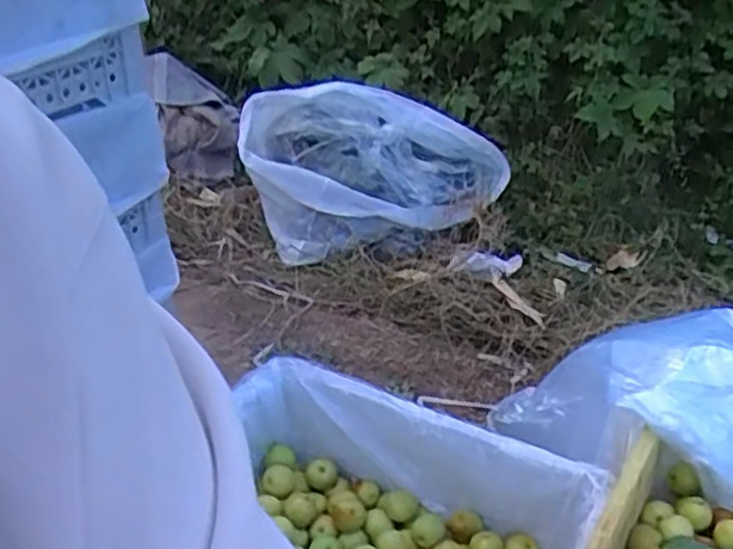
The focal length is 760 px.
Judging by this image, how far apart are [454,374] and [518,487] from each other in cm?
46.8

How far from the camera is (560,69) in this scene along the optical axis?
1.734 meters

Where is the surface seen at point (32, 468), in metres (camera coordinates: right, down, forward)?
(-0.083, 0.048, 0.187)

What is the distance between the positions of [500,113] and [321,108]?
0.456m

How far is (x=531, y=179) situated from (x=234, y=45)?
0.856 m

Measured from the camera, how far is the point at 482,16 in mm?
1723

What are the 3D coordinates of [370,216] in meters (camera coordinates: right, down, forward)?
(0.009, -0.119, 1.555)

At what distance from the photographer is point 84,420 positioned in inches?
7.93

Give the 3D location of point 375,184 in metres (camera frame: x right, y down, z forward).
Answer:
(0.018, -0.184, 1.546)

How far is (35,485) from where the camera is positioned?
18.8 cm

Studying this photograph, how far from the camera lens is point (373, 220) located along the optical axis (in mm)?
1560

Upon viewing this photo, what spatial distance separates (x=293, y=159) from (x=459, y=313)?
1.539ft

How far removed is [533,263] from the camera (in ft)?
5.321

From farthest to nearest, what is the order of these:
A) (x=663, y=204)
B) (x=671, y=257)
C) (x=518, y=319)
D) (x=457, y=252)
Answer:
(x=663, y=204) → (x=671, y=257) → (x=457, y=252) → (x=518, y=319)

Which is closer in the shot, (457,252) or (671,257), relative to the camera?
(457,252)

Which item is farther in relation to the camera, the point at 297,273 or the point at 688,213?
the point at 688,213

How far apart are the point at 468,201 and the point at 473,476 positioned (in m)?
0.778

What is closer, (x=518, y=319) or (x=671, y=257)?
(x=518, y=319)

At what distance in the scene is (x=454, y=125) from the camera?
1.631 metres

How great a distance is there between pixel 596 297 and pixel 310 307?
542mm

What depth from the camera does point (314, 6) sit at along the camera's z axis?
6.361 feet

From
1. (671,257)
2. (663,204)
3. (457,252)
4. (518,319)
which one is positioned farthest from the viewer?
(663,204)

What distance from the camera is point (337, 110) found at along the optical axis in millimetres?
1567
